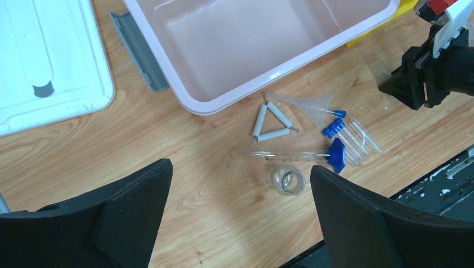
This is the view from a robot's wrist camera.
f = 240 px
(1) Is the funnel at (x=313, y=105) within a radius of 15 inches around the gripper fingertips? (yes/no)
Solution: yes
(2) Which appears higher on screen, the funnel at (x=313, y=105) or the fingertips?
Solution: the funnel at (x=313, y=105)
